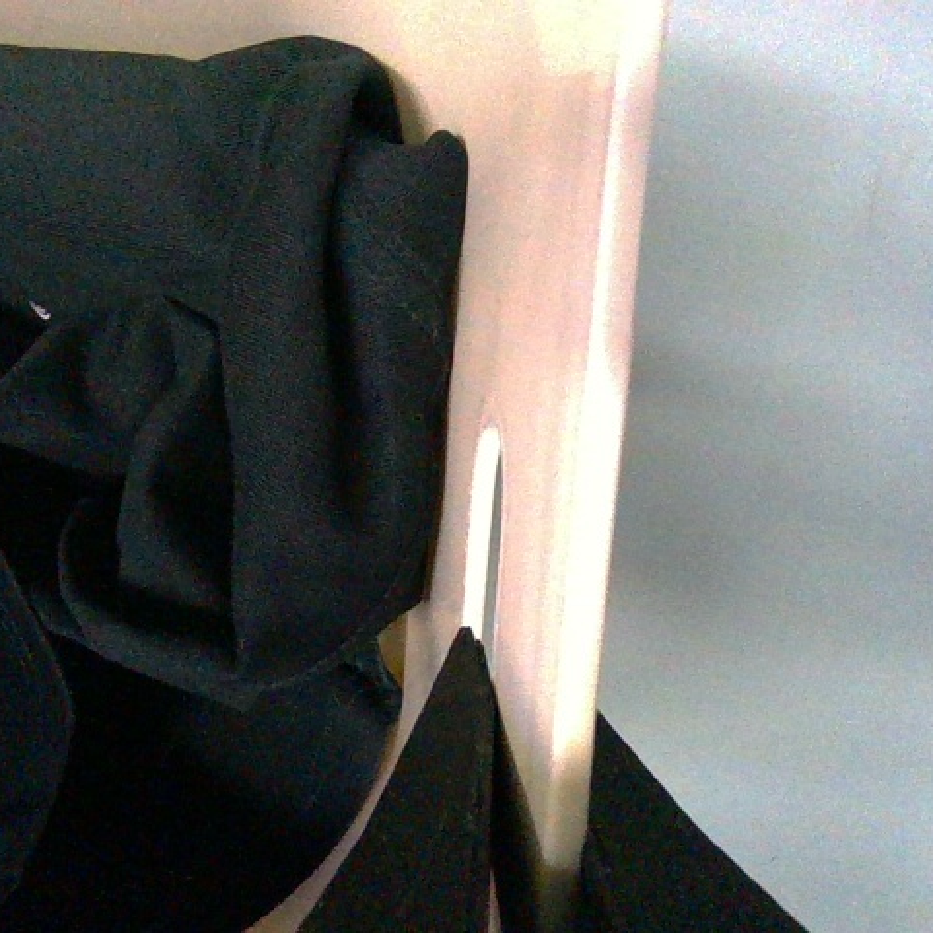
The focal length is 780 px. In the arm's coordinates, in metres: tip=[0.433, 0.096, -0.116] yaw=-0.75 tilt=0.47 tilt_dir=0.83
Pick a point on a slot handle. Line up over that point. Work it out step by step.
Slot handle: pixel (484, 506)
Spot straight below the gripper: (453, 584)
Gap right in the image ≈ 0.002 m
Gap up in the image ≈ 0.017 m
Image right, in the arm's axes = (cos(yaw), sin(yaw)) = (cos(-0.75), sin(-0.75)) = (0.732, -0.682)
Image up, in the arm's axes = (-sin(yaw), cos(yaw)) = (0.682, 0.732)
Move = gap right × image right + gap up × image up = 0.002 × (0.732, -0.682) + 0.017 × (0.682, 0.732) = (0.013, 0.011) m
Target = tip + move = (0.433, 0.096) + (0.013, 0.011) = (0.446, 0.107) m
Distance to move = √(0.013² + 0.011²) = 0.017 m
Already lined up (within 0.02 m)? 0.017 < 0.02, so yes
